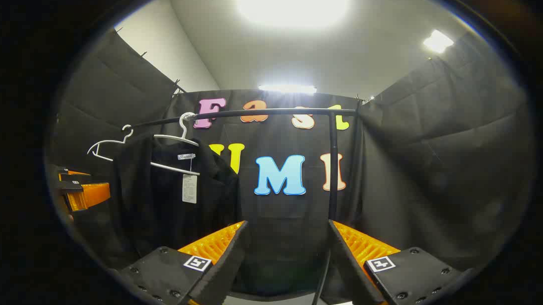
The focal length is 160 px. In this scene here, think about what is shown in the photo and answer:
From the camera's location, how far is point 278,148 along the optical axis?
3.828 ft

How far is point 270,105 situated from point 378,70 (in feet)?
7.124

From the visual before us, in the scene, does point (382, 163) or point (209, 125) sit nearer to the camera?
point (382, 163)

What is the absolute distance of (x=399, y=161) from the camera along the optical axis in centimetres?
71.1

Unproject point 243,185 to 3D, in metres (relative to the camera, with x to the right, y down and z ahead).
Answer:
(-0.196, 0.262, 1.084)

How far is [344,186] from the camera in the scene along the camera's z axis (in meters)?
1.016

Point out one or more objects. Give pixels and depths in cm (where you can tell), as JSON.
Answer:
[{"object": "upright post", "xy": [333, 172]}, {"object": "jacket", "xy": [164, 201], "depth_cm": 37.2}]

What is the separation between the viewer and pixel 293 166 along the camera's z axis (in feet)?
3.633

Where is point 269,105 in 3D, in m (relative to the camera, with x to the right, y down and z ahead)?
(-0.026, -0.460, 1.320)

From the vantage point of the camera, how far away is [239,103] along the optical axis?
4.381 feet

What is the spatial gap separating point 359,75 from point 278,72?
4.662 feet

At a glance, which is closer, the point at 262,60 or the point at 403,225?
the point at 403,225

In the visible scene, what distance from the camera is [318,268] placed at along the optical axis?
801 millimetres

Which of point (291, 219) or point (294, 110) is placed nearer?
point (294, 110)

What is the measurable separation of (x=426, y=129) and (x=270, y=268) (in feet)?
4.451

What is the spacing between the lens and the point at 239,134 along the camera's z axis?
1.227 m

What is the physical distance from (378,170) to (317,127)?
1.947 feet

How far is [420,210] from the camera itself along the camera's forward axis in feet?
1.528
